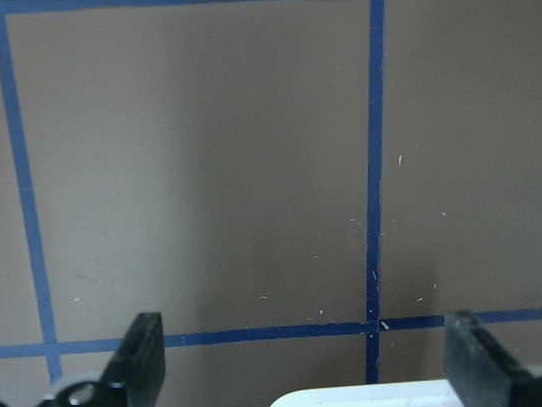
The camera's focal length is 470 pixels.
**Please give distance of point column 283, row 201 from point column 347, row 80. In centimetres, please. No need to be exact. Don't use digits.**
Nine centimetres

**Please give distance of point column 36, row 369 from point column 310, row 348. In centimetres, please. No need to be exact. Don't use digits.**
Twenty-one centimetres

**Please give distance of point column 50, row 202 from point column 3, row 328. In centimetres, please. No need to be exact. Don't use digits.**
Ten centimetres

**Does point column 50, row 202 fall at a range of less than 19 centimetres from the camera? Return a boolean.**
False

